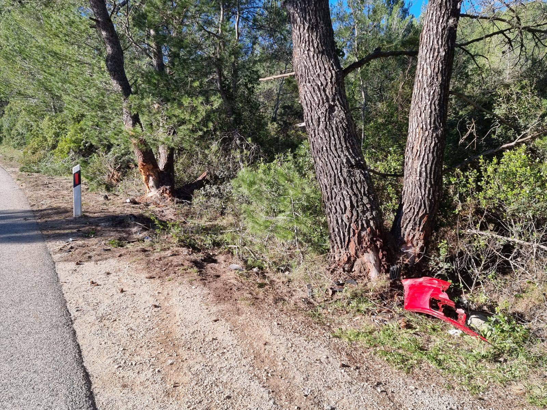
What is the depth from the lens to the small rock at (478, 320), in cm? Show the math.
Edges: (467, 320), (488, 320)
Physical size across the line of sight ≈ 23.6 cm
Apparent size = 488 - 467 = 21 px
Focal length ≈ 360 px
Depth = focal length · physical size / apparent size = 360 · 23.6 / 21 = 404.6 cm
